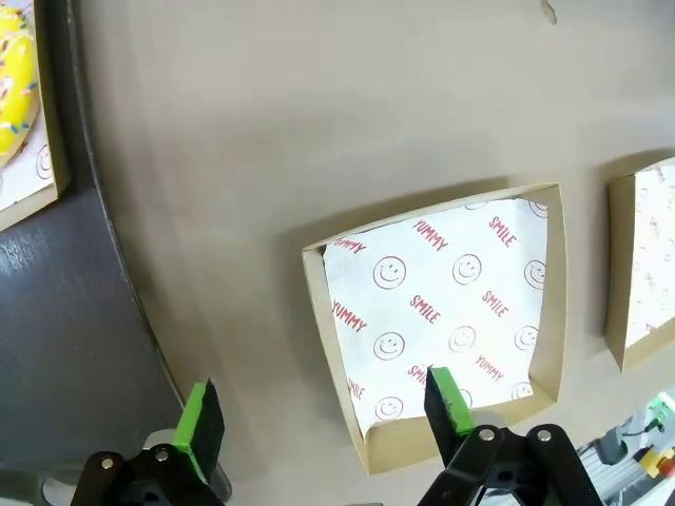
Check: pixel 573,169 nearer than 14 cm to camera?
no

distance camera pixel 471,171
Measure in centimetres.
19.4 cm.

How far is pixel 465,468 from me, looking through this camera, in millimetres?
I'd say 78 mm.

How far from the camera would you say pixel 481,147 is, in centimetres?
It's about 19.1 cm away.

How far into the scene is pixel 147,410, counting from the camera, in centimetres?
Depth: 20.4 cm.

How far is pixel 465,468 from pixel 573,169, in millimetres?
Estimated: 201 mm.

